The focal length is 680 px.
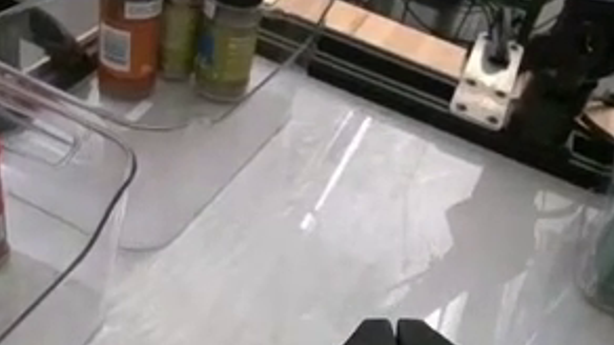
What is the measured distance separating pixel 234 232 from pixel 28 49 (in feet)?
0.663

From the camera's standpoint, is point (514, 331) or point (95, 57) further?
point (95, 57)

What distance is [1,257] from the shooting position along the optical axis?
39.5 centimetres

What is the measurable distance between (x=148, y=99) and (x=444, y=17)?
2184 millimetres

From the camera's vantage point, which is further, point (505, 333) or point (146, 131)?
point (505, 333)

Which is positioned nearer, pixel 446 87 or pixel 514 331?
pixel 514 331

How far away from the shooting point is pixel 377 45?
69.1 cm

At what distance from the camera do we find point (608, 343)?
0.451 meters

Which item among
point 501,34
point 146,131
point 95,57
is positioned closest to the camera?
point 146,131

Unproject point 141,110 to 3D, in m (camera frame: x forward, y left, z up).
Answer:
(0.547, 0.129, 0.047)

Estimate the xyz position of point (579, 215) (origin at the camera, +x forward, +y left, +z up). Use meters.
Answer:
(0.564, -0.230, -0.037)

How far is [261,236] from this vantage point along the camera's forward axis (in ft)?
1.531

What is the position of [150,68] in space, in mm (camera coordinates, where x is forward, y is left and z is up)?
(547, 122, 80)

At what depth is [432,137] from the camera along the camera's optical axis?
0.607 m

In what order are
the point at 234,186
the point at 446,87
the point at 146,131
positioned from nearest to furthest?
the point at 146,131, the point at 234,186, the point at 446,87

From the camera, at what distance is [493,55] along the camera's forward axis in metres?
0.715

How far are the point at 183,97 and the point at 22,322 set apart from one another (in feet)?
0.817

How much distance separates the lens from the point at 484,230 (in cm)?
52.3

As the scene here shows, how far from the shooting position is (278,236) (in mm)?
470

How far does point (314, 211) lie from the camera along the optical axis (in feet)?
1.633

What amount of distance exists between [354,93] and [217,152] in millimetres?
189

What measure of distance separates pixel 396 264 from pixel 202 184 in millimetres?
146

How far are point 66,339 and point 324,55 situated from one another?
37.7 cm
